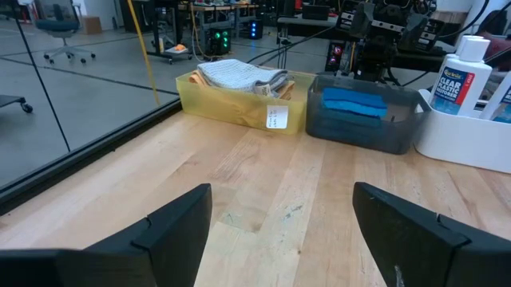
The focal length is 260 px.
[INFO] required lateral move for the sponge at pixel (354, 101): right
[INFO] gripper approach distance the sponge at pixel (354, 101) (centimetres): 33.9
